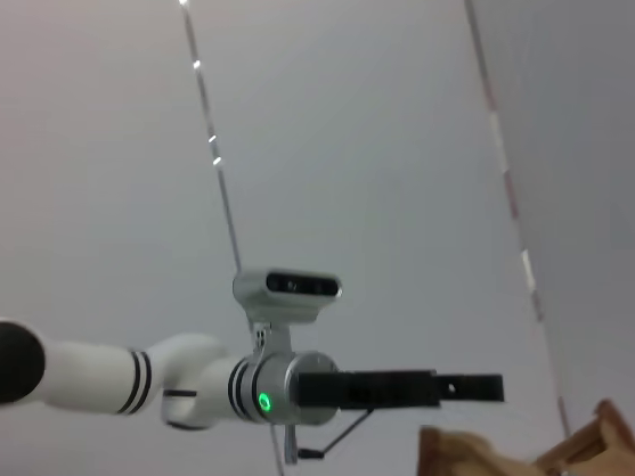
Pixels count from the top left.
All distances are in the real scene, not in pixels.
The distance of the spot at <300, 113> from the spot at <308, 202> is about 0.122 meters.
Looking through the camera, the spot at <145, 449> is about 0.854 meters away.
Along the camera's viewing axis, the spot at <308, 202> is 0.925 meters out.
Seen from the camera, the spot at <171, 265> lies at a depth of 0.872 meters.
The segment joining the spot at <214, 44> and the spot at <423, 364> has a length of 0.514 meters.
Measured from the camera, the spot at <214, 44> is 0.910 meters away.
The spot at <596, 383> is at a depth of 0.906 meters.
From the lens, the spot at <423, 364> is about 0.947 meters away.
